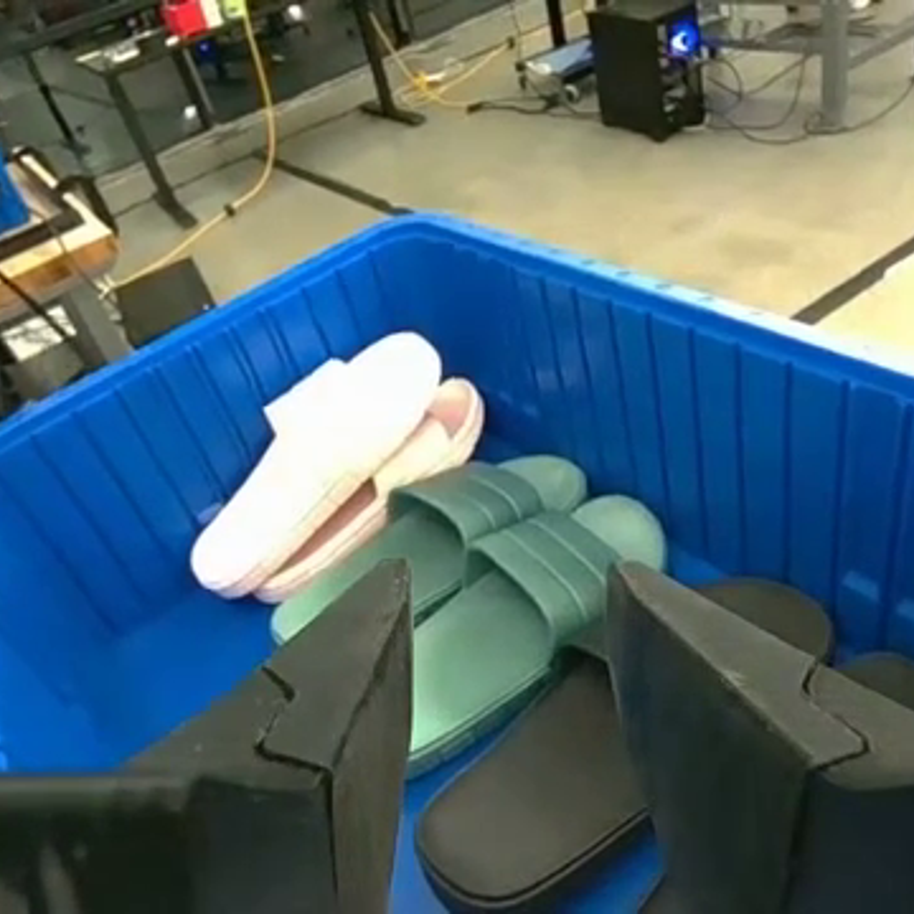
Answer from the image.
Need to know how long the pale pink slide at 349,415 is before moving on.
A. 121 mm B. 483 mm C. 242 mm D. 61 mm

C

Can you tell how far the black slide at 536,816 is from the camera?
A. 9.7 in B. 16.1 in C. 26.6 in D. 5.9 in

B

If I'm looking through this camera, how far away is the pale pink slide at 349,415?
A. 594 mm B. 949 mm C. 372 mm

A

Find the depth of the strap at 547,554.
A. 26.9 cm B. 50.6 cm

B

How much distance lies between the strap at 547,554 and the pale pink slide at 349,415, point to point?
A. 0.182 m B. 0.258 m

A

